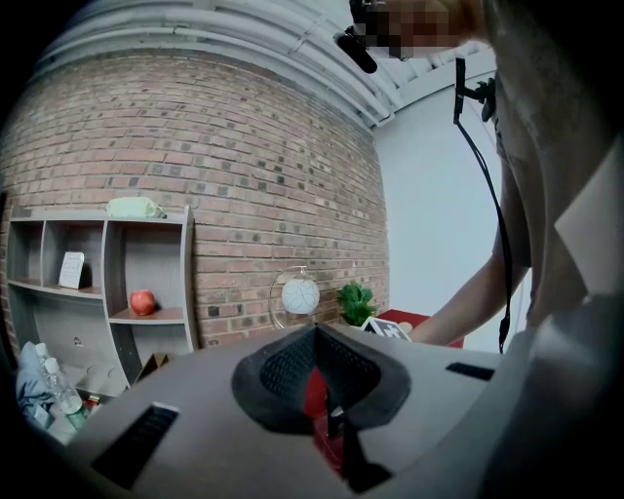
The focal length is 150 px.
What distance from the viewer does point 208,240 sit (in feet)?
1.588

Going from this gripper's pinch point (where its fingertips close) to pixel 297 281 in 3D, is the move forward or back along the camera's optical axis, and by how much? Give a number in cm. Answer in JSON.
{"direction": "forward", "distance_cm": 37.6}

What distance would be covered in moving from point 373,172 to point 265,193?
1.120 meters

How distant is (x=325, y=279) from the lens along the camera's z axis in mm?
798

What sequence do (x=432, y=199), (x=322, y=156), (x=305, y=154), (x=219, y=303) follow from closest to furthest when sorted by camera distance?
(x=219, y=303) → (x=305, y=154) → (x=322, y=156) → (x=432, y=199)

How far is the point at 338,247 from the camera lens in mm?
880

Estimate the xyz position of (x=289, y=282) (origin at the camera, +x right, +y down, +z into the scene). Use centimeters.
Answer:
(-7.7, 10.8, 49.6)

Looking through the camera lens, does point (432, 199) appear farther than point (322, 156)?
Yes

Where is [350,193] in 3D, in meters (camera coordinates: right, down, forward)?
(0.277, -0.409, 0.989)

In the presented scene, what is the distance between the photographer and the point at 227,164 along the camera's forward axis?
20.79 inches

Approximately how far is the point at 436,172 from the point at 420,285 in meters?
0.961

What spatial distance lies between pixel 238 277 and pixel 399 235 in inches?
50.82

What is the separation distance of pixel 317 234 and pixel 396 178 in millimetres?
1081

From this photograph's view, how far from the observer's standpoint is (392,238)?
1.257 meters

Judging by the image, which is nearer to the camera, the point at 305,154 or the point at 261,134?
the point at 261,134

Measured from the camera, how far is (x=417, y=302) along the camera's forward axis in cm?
102.4

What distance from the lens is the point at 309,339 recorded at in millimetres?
98

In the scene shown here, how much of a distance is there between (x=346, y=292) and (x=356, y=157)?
1089 mm

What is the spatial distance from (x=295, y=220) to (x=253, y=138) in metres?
0.471

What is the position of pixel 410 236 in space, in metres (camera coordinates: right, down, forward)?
(0.854, -0.124, 1.122)

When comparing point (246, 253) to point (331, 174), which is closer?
point (246, 253)

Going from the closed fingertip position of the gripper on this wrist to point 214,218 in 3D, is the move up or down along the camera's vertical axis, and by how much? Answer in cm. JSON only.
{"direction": "up", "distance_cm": 17.7}

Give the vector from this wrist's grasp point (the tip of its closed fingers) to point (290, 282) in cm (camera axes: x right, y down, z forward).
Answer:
(-8.2, 5.5, 38.4)

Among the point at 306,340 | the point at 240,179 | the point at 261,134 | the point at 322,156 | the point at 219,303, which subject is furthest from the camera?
the point at 322,156

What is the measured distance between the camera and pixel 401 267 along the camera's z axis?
1.178 m

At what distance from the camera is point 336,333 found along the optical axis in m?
0.094

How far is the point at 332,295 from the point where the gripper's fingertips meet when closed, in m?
0.756
